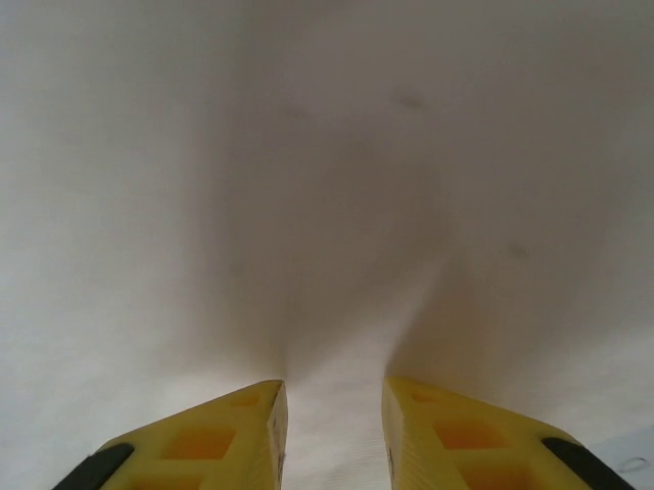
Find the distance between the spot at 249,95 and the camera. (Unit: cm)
approx. 7.4 cm
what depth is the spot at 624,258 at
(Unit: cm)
approx. 7.5 cm
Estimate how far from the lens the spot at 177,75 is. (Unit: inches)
approx. 2.9 in
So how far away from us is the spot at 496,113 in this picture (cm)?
approx. 6.8 cm
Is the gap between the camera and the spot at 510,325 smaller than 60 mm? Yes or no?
no
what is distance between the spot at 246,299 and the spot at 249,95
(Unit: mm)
approx. 46 mm
